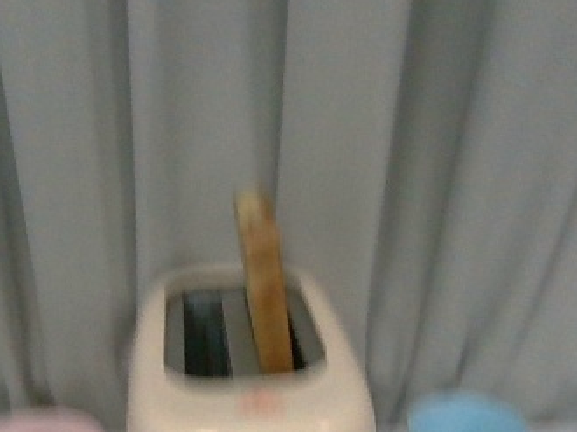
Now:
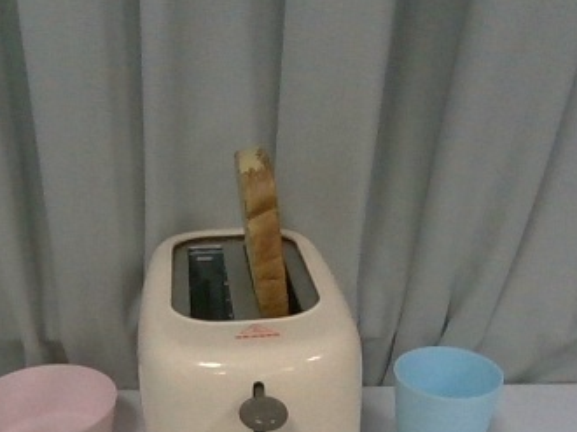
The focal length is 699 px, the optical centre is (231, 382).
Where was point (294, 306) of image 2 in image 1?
[298, 360]
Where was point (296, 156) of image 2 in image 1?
[300, 190]
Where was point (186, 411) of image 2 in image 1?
out of view
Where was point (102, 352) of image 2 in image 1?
[92, 394]
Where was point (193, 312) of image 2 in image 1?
[188, 367]
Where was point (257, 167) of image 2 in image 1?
[257, 216]
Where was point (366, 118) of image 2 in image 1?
[376, 149]
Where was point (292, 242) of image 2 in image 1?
[296, 290]
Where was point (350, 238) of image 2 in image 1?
[359, 277]
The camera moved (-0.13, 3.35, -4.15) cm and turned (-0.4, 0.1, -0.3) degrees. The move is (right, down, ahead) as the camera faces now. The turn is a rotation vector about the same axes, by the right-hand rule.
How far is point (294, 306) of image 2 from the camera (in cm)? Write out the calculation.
Match in image 1: (298, 360)
Lens distortion: small
Corrected for the turn = (298, 360) rotated by (0.4, -0.1, 0.3) degrees = (297, 355)
Shift in y = 355 − 306 = 49 px
Pixels from centre = 355 − 382 = -27 px
Depth = (focal length × move down − pixels from centre × move ahead) / shift = (699 × 3.35 − (-27) × (-4.15)) / 49 = (2341.65 − 112.05) / 49 = 2229.6 / 49 = 45.5 cm
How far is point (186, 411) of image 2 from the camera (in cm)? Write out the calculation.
Match in image 1: out of view, so can't triangulate
Depth by eye ≈ 37.7 cm
